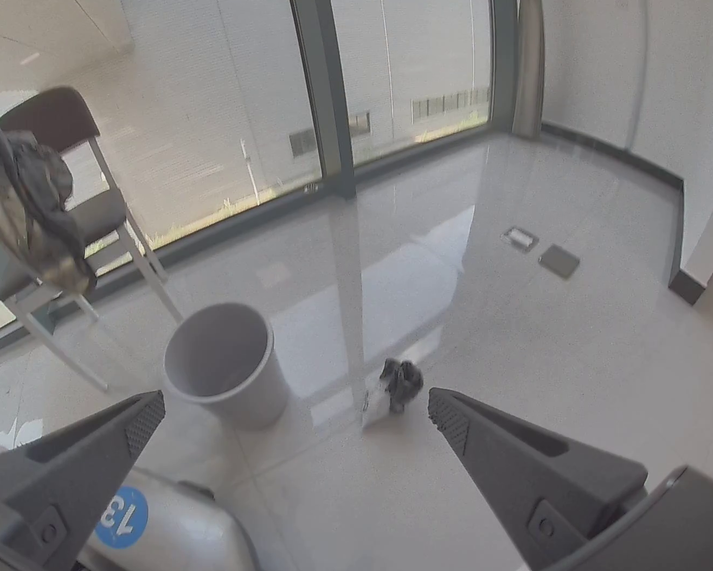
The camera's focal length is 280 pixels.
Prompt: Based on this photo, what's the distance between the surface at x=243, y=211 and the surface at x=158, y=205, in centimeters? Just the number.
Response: 37.2

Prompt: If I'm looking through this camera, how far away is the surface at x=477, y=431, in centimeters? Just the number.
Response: 7.7

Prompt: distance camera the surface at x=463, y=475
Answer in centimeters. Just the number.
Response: 52.1

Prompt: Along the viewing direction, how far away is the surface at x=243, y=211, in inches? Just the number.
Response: 44.4

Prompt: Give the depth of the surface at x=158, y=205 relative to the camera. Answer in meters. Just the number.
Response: 0.904

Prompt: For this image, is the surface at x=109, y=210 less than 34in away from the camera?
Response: Yes

